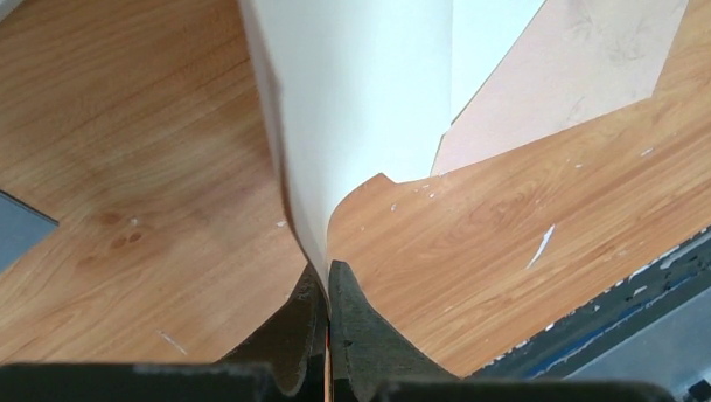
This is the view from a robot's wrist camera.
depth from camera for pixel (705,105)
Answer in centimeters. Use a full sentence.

Along the camera's viewing axis, pixel (705,105) is 25.6 cm out.

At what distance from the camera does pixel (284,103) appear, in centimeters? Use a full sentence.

Measured from the camera, pixel (284,103) is 15.0 cm away.

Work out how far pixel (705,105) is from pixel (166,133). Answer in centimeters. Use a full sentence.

The distance from pixel (705,105) to pixel (166,133) is 25.5 cm.

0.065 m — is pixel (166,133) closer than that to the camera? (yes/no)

no

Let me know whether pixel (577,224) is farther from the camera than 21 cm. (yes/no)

yes

